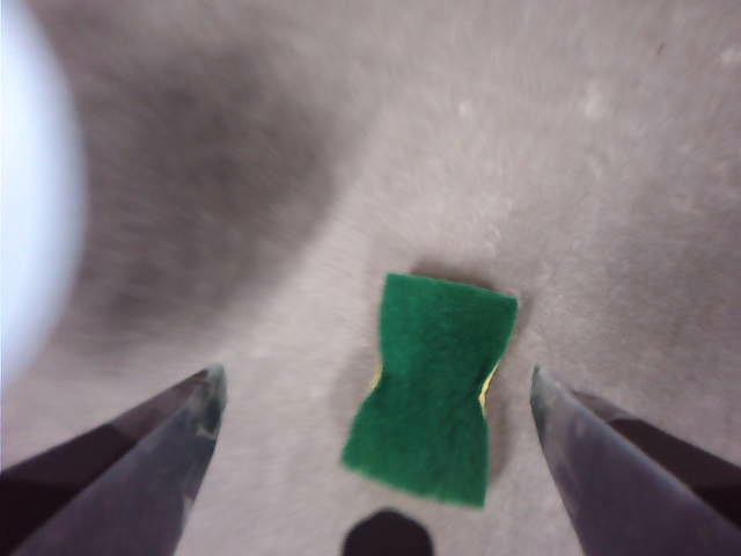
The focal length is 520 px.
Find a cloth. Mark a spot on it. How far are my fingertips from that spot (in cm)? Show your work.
Where the fingertips would meet: pixel (379, 377), depth ≈ 13.4 cm
Cloth: pixel (434, 386), depth ≈ 24.9 cm
Forward = object depth − fingertip depth = 24.9 − 13.4 = 11.5 cm
Right of the fingertips ≈ 2.6 cm
Down from the fingertips ≈ 2.7 cm
Distance = √(forward² + right² + down²) = √(11.5² + 2.6² + 2.7²) = 12.1 cm
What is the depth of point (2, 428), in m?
0.296
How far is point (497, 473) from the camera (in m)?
0.269
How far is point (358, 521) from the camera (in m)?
0.270
